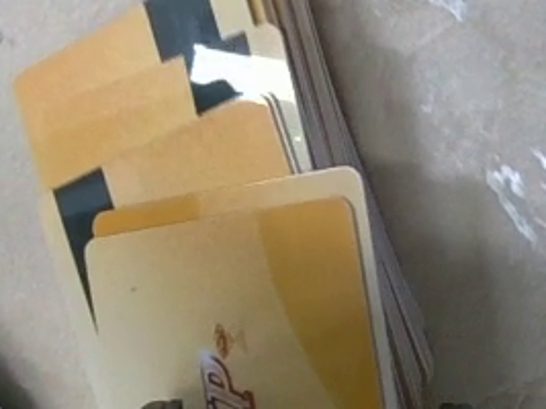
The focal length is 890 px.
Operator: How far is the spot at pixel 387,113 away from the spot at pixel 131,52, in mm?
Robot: 46
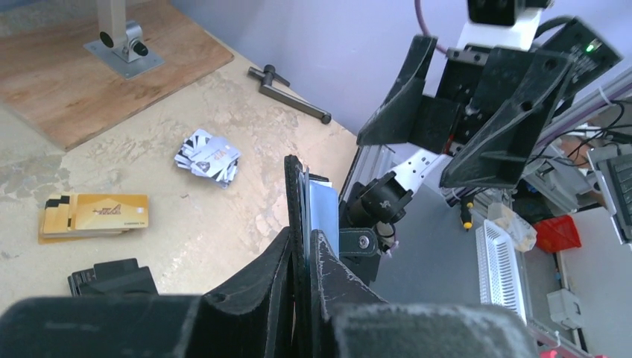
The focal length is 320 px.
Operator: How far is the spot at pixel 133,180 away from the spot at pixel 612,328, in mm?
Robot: 2942
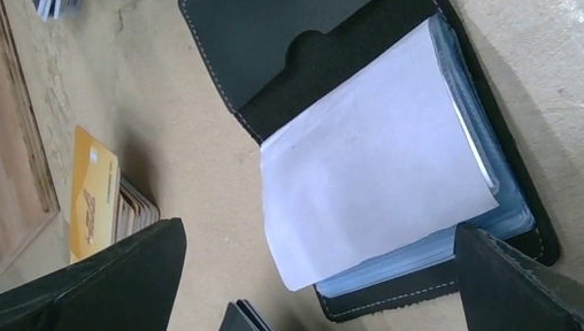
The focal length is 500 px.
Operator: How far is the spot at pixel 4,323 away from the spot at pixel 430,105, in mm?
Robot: 114
